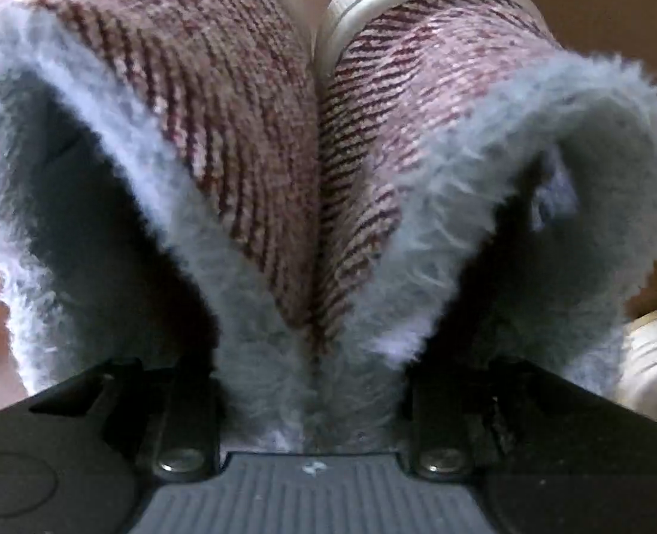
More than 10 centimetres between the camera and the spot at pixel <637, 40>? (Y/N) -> Y
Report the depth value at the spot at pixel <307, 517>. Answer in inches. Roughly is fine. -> 2 inches.
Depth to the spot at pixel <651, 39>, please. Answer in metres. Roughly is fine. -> Close to 0.21 metres.
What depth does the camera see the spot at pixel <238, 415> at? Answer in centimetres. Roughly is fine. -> It's 8 centimetres away.
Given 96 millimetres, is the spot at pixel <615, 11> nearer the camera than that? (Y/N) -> N
